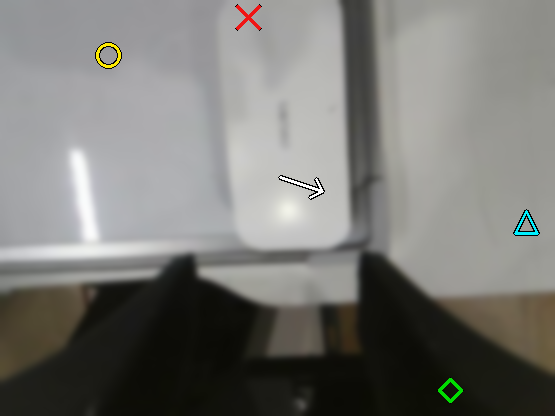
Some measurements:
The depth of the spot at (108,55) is 248 mm.
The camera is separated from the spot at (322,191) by 215 mm.
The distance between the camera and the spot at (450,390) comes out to 63 mm.
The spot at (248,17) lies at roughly 207 mm from the camera.
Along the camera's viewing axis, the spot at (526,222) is 246 mm out.
